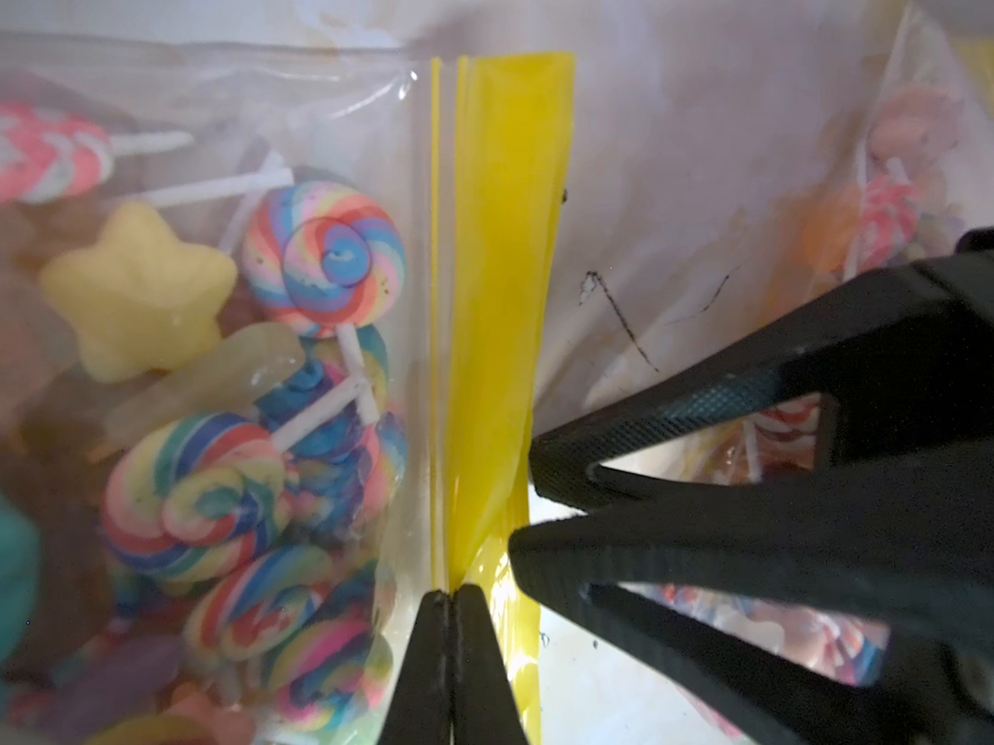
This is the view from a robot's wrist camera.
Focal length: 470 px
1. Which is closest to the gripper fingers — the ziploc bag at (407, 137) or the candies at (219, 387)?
Looking at the ziploc bag at (407, 137) and the candies at (219, 387), the one closer to the robot's fingers is the candies.
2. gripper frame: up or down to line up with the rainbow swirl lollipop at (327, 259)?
In the gripper frame, pointing straight at the rainbow swirl lollipop at (327, 259) requires the gripper to move up.
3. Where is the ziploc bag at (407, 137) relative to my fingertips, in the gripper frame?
In the end effector's own frame, reaching the ziploc bag at (407, 137) takes a move of 0.7cm to the left, 8.3cm up and 3.5cm forward.
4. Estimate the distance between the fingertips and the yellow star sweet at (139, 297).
Measured at the fingertips, my distance to the yellow star sweet at (139, 297) is 7.8cm.
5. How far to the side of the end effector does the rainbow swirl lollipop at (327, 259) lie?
The left-right offset of the rainbow swirl lollipop at (327, 259) with respect to the end effector is 2.0cm to the left.
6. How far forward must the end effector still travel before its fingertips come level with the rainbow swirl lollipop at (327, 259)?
Moving straight along its axis, the tool tip reaches the level of the rainbow swirl lollipop at (327, 259) after 1.7cm.
